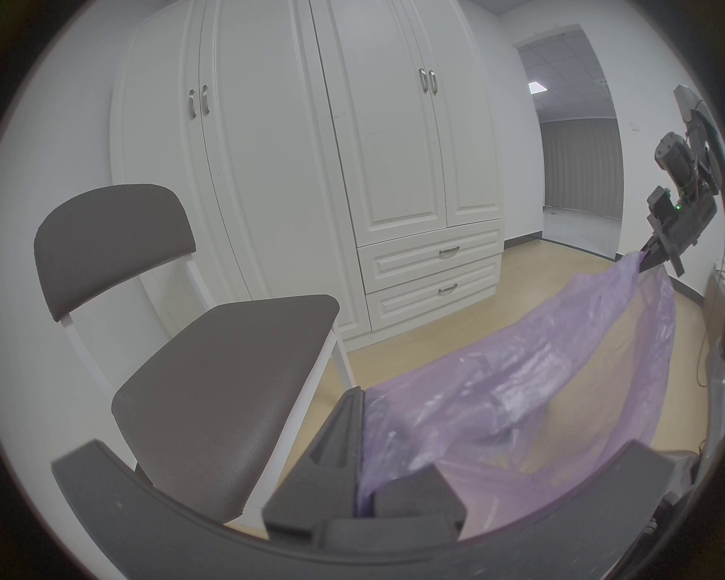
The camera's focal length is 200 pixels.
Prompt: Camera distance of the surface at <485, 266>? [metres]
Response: The depth is 0.906 metres.

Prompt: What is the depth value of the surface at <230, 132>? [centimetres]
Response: 41.1 centimetres, roughly.

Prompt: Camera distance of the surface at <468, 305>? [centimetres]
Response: About 98.5 centimetres from the camera.

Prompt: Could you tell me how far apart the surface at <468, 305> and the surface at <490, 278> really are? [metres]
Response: About 0.194 metres.

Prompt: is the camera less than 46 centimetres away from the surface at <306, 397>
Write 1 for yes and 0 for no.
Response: 1

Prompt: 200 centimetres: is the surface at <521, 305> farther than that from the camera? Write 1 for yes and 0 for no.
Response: 0

